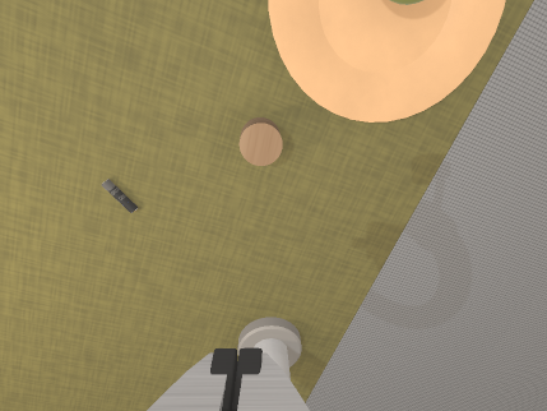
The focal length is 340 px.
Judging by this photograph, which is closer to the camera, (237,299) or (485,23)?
(485,23)

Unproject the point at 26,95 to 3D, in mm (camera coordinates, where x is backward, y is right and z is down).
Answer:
(-353, -247, -110)

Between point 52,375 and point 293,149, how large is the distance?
473 mm

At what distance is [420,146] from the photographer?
0.392 m

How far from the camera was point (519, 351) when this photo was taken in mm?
1385

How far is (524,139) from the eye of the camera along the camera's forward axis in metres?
1.031

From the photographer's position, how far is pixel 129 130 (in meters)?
0.370

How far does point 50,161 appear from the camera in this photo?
379 mm

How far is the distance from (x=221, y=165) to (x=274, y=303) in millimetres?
205

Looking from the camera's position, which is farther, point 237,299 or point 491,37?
point 237,299

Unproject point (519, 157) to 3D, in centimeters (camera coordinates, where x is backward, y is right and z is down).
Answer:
(-105.3, 76.7, -14.8)

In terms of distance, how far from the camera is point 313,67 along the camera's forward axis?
1.127ft

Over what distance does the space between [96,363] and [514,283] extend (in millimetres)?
1375

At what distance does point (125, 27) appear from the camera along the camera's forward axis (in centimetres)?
33.3

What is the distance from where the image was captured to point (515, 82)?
96.4 cm

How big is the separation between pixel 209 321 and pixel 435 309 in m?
1.088
